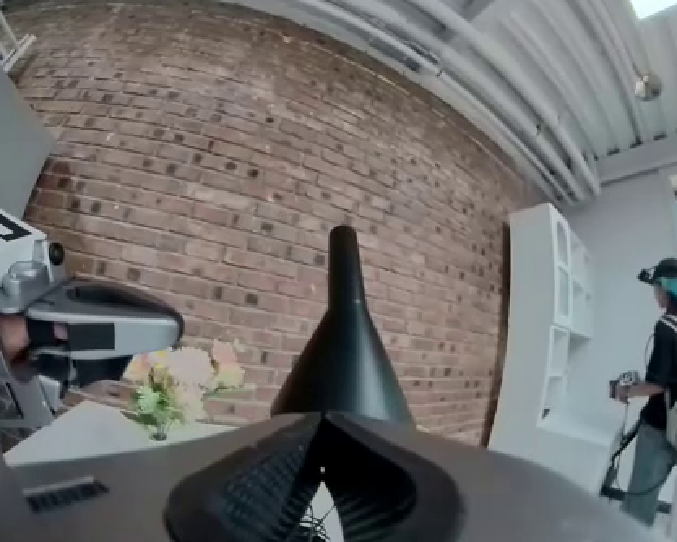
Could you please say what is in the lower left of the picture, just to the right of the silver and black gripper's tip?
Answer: A bunch of flowers
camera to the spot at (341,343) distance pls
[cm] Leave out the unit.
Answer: 24.3
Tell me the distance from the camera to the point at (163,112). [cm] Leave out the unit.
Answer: 66.1
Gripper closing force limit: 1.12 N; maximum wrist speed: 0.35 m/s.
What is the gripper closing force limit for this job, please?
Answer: 1.12 N
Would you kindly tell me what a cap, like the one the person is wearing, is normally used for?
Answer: Covering and shading the head
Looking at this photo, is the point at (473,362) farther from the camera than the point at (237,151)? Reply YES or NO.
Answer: YES
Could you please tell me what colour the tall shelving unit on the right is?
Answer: The tall shelving unit is white.
